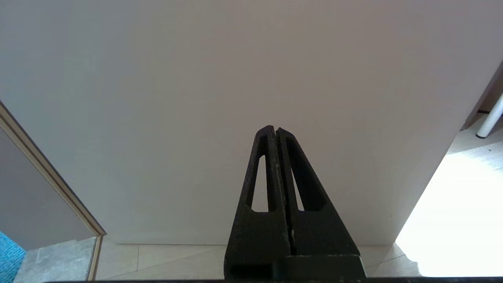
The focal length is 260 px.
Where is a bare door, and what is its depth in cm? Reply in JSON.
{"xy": [235, 78], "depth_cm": 45.4}
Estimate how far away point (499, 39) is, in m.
0.387
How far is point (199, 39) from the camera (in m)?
0.409
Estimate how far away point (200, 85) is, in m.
0.467
